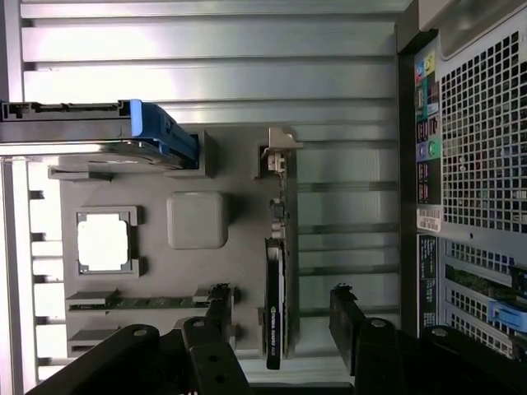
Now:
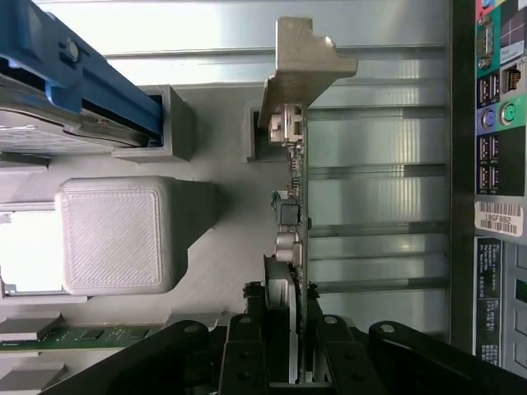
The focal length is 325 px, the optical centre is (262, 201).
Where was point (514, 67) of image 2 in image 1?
[434, 118]
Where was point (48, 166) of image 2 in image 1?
[111, 181]
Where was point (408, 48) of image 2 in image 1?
[371, 98]
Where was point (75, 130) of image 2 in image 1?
[155, 162]
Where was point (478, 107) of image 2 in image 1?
[417, 142]
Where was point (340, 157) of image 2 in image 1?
[322, 176]
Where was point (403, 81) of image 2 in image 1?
[367, 122]
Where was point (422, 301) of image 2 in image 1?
[382, 282]
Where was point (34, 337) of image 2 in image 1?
[103, 302]
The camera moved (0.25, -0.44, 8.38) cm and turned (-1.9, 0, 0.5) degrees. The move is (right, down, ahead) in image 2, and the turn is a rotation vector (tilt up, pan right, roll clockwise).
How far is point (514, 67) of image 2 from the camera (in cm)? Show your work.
In image 1: (434, 118)
Lens distortion: small
Without the rotation = (434, 118) rotated by (1.9, 0, -0.5) degrees = (435, 105)
Parallax in x = 435 - 514 = -79 px
Pixels from centre = 435 - 262 = 173 px
Depth = (focal length * move right - pixels from centre * move ahead) / parallax = (325 * 0.25 - 173 * 8.38) / (-79) = (81.25 - 1449.74) / (-79) = -1368.49 / (-79) = 17.3 cm
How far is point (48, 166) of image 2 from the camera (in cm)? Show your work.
In image 1: (111, 181)
Lens distortion: small
Without the rotation = (111, 181) rotated by (1.9, 0, -0.5) degrees = (110, 171)
Parallax in x = 110 - 48 = 62 px
Pixels from centre = 110 - 262 = -152 px
Depth = (focal length * move right - pixels from centre * move ahead) / parallax = (325 * 0.25 - (-152) * 8.38) / 62 = (81.25 - (-1273.76)) / 62 = 1355.01 / 62 = 21.9 cm
